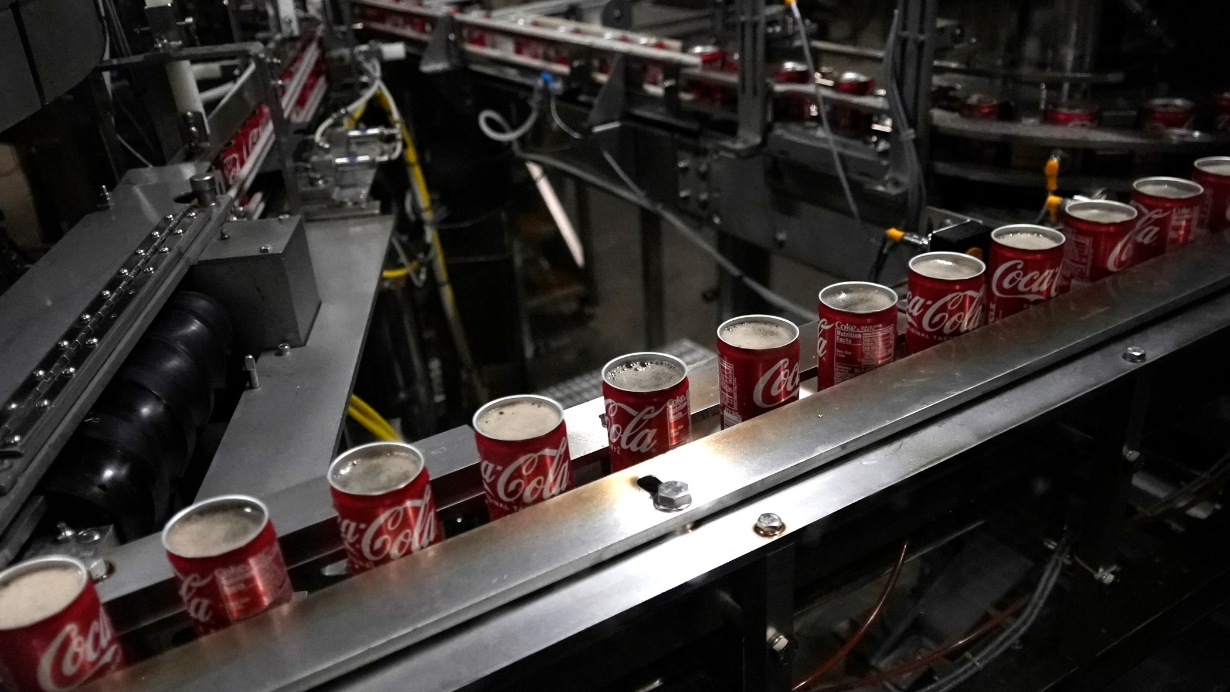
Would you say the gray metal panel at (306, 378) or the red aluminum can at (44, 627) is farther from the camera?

The gray metal panel

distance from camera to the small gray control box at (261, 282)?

~104.5cm

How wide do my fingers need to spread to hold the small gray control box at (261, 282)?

~11.6cm

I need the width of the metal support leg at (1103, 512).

~4.1cm

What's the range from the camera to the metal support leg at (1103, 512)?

~88.1cm

